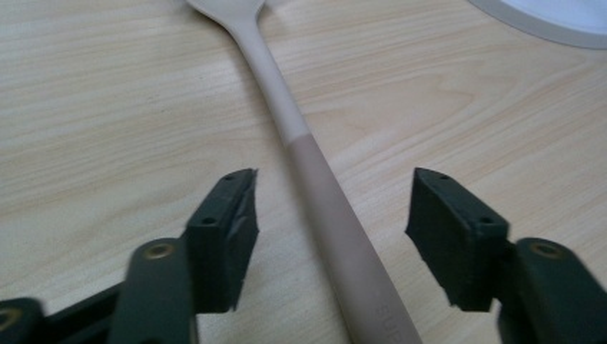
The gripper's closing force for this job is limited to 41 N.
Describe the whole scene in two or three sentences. A two-tone utensil lies on a pale surface with a wood grain pattern, its far end running out of view at the top. Two dark gripper fingers reach in from the lower left and lower right, one on either side of it. Part of a pale, rounded object shows in the top right corner.
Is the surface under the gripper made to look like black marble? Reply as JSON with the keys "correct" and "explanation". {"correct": false, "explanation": "The surface is pale and has a wood grain pattern."}
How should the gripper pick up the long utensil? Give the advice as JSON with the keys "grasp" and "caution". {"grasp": "Close the fingers across the narrow width of the handle, from both sides.", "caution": "Grip firmly enough that it does not twist, and lift slowly because it is long."}
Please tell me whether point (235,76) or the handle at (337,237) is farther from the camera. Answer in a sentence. Point (235,76), it's more distant.
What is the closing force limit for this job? The closing force limit is 41 N.
